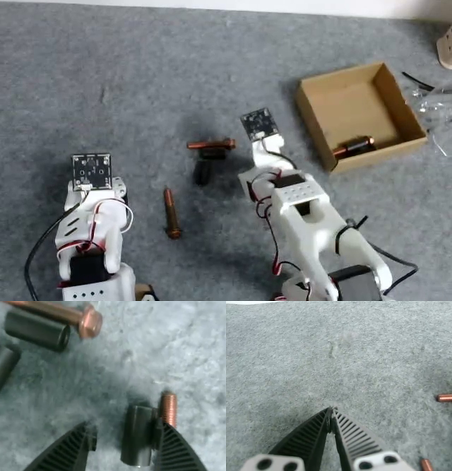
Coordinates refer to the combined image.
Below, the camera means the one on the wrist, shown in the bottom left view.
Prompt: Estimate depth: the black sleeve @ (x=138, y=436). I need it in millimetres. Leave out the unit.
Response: 110

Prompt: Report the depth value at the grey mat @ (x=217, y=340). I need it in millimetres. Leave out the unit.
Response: 133

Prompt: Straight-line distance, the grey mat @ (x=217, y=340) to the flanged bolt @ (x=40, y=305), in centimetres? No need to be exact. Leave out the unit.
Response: 11

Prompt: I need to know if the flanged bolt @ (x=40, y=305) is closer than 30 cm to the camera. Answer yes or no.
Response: yes

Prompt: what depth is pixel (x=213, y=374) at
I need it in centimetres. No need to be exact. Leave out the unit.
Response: 13

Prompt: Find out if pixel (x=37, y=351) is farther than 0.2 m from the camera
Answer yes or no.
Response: no

